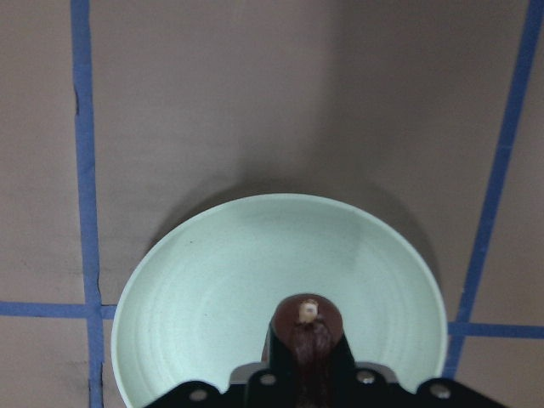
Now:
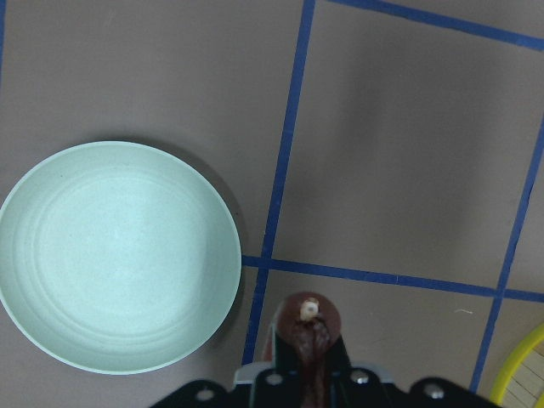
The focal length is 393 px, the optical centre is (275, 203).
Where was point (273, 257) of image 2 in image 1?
[471, 320]
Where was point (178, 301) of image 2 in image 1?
hidden
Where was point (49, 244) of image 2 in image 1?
[179, 328]
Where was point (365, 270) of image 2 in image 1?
out of view
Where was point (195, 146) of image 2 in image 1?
[370, 182]
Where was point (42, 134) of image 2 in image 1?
[158, 184]
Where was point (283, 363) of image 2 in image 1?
on the gripper
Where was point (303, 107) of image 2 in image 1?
[529, 110]
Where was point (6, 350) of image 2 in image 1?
out of view
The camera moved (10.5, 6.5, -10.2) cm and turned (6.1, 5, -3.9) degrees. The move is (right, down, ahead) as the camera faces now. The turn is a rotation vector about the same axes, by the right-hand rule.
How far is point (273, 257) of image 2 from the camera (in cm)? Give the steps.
Same point in image 1: (471, 320)
Lens distortion: small
Corrected for the turn = (471, 320) rotated by (-6.1, -5, 3.9) degrees = (427, 374)
Disparity in x = 427 − 273 = 154 px
Pixels from centre = 427 − 275 = 152 px
Depth = (focal length × move right − pixels from centre × move ahead) ÷ disparity = (393 × 10.5 − 152 × (-10.2)) ÷ 154 = (4126.5 − (-1550.4)) ÷ 154 = 5676.9 ÷ 154 = 36.9 cm
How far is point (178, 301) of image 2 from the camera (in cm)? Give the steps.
Same point in image 1: hidden, so can't triangulate
Depth by eye ≈ 35.9 cm
